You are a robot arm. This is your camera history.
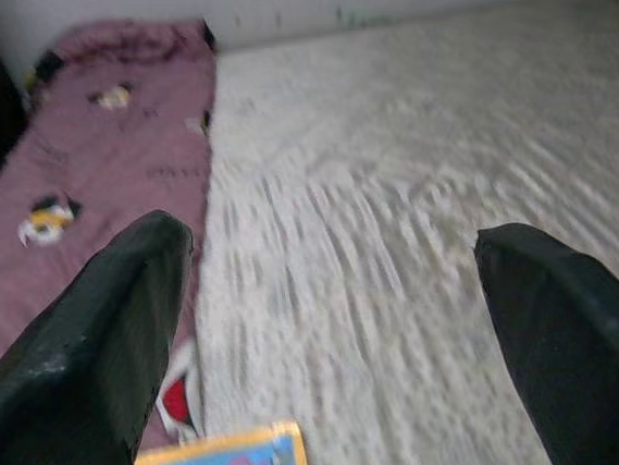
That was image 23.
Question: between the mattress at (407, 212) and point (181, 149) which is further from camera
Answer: Point (181, 149)

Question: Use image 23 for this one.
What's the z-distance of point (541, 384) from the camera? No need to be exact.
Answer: About 8 cm

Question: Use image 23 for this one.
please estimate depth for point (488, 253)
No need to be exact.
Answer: About 10 cm

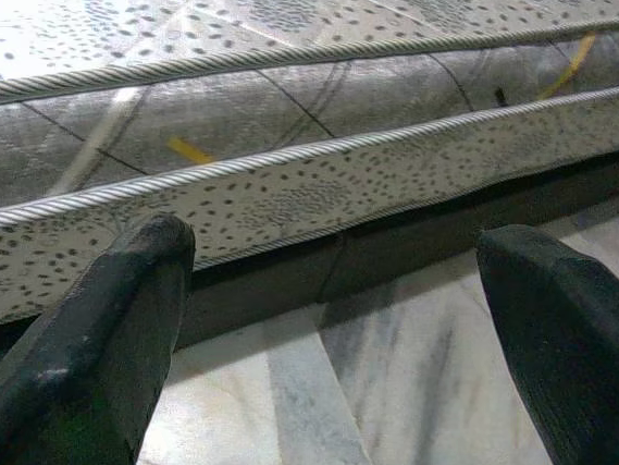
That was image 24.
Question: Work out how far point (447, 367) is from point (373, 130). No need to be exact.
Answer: About 46 cm

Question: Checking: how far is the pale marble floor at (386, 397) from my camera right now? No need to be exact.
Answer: About 64 cm

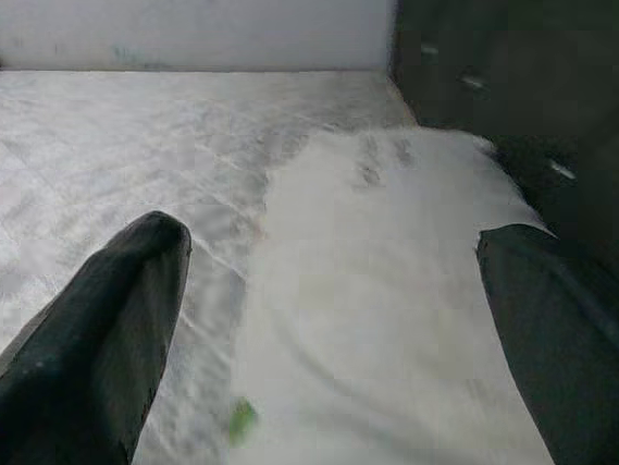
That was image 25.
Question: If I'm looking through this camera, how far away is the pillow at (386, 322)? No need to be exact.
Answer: About 31 cm

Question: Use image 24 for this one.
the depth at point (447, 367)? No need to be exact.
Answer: About 69 cm

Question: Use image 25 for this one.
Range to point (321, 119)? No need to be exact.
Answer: About 104 cm

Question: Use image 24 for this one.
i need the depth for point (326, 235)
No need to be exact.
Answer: About 50 cm

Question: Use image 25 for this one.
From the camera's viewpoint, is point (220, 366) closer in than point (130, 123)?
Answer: Yes

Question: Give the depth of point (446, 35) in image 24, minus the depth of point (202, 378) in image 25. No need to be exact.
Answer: -8 cm

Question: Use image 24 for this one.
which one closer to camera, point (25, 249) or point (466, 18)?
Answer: Point (25, 249)

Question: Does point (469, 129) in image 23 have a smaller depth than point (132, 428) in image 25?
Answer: No

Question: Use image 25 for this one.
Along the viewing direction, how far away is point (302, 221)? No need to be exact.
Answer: About 45 cm

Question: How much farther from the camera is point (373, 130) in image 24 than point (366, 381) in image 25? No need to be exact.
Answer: 8 cm

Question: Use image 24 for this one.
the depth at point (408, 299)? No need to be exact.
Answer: About 73 cm

